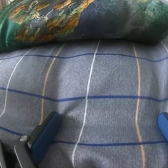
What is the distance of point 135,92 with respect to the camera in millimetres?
108

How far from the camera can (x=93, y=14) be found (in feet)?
0.380

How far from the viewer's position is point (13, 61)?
0.483ft

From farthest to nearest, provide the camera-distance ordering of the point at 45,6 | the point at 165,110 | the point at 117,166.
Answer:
the point at 45,6 → the point at 165,110 → the point at 117,166

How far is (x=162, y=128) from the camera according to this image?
80mm

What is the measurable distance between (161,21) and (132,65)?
70 millimetres

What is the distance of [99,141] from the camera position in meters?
0.089

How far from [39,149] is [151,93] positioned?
0.117 metres

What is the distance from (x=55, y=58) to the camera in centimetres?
14.5

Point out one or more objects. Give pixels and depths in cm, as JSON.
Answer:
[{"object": "grey checked bed cover", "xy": [116, 79], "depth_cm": 11.8}]

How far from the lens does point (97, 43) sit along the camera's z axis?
0.151m

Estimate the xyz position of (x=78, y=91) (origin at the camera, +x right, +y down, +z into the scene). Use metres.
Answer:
(-0.006, 0.007, 0.118)

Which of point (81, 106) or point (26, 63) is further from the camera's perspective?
point (26, 63)

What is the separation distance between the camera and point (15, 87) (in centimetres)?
12.2

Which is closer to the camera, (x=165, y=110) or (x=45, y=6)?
(x=165, y=110)

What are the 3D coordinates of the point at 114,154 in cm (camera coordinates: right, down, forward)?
(2.2, 5.9, 8.0)

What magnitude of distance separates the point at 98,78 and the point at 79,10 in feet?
0.275

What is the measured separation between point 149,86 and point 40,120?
119 mm
